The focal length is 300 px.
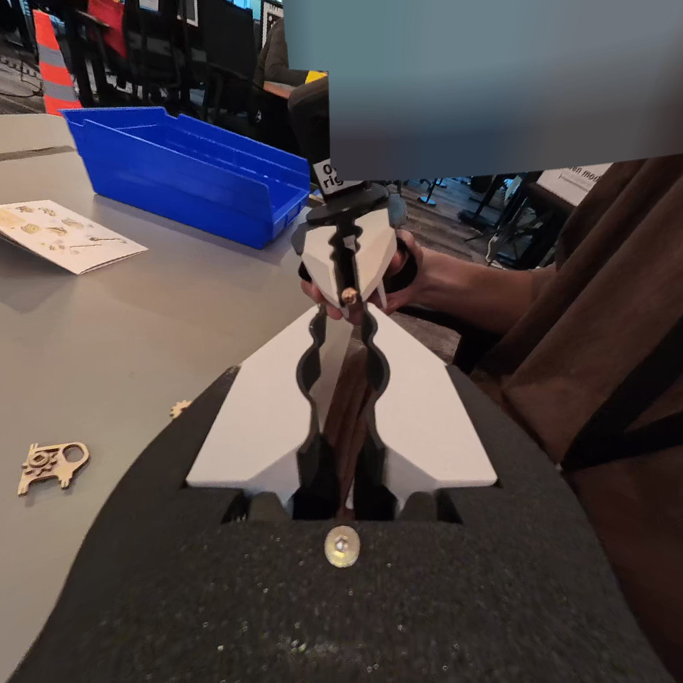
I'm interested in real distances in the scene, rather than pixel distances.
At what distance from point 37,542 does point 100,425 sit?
0.240ft

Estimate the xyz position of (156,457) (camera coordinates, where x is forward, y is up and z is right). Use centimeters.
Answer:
(6.9, -2.6, -4.2)

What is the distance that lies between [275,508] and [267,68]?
7.196ft

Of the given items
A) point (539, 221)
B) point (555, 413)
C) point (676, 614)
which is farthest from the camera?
point (539, 221)

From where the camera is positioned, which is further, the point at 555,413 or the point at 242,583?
the point at 555,413

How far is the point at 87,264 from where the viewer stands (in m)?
0.338

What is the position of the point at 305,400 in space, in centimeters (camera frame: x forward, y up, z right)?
(8.4, -1.6, -1.0)

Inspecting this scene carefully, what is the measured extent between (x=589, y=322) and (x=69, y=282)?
0.474m

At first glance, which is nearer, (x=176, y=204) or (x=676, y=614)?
(x=676, y=614)

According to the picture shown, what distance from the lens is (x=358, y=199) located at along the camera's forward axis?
0.244m

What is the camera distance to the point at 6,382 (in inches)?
8.99

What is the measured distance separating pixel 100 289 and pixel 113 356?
0.101 meters

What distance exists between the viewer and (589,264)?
23.8 centimetres

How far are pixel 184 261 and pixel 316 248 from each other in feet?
0.917

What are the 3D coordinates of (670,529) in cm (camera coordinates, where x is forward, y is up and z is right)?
(13.5, -8.6, 15.2)

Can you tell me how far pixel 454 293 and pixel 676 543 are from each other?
0.804ft

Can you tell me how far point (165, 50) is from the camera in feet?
7.594

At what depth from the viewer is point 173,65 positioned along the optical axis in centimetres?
241.3

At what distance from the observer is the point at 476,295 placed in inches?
12.87

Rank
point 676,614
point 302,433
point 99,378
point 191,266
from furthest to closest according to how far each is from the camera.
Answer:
1. point 191,266
2. point 99,378
3. point 676,614
4. point 302,433

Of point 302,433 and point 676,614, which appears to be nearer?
point 302,433

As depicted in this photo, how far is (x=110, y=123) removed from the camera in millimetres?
457

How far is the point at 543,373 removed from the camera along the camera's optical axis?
0.236 metres
